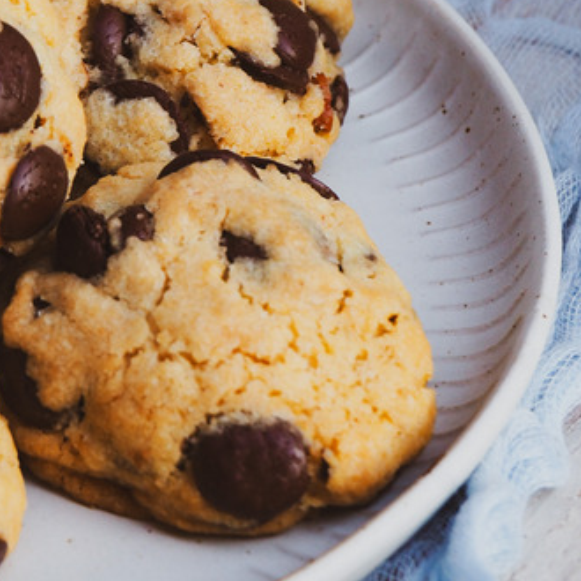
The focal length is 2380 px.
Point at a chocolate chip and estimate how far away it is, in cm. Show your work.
Position in the image: (249, 467)
Endpoints: (185, 455), (308, 478)
Span in pixels = √((308 - 185)² + (478 - 455)²) = 125 px
Physical span ≈ 1.9 cm
Depth = focal length × physical span / span in pixels = 2380 × 1.9 / 125 = 36.2 cm
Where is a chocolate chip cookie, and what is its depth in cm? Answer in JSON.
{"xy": [212, 347], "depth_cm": 37.3}
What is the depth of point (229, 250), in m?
0.386
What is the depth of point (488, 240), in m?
0.428
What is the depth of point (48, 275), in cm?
39.2
